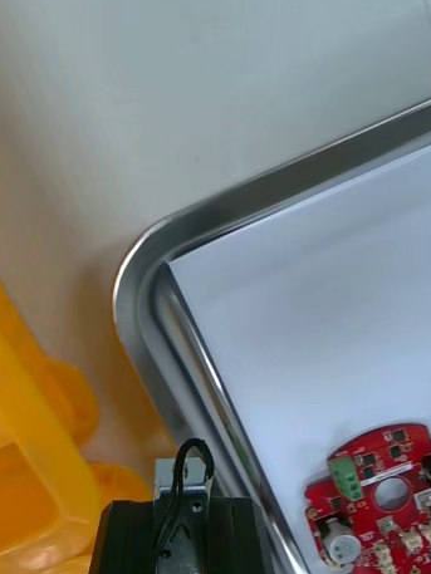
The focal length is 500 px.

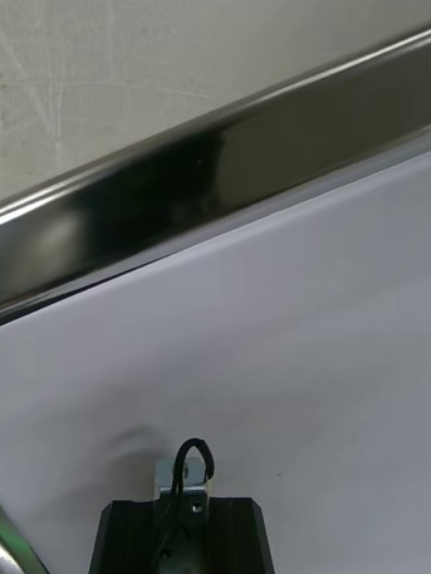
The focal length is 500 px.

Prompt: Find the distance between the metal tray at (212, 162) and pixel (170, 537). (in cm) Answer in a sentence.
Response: It comes to 7.2 cm.

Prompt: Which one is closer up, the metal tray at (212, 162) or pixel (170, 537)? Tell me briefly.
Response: The metal tray at (212, 162).

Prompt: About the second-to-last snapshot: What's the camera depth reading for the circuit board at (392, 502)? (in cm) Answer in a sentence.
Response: The circuit board at (392, 502) sits about 26.2 cm away.

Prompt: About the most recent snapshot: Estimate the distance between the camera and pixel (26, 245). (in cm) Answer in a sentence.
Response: The camera is 6.0 cm from pixel (26, 245).

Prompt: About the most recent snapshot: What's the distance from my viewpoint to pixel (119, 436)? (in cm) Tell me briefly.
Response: Approximately 10.3 cm.

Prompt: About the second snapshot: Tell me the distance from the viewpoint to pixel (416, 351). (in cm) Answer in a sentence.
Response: The camera is 10.6 cm from pixel (416, 351).

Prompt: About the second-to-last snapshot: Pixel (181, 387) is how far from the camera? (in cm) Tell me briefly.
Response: 21.1 cm from the camera.

